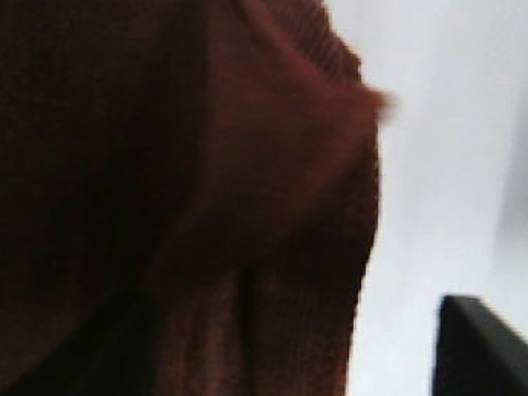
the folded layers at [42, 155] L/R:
Left
